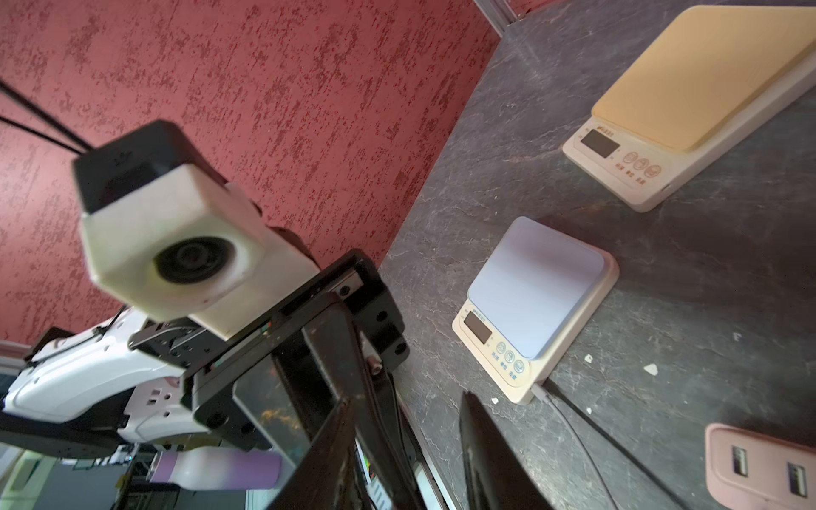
the electronic scale width (real):
13 cm.
the electronic scale camera distance:
31 cm.
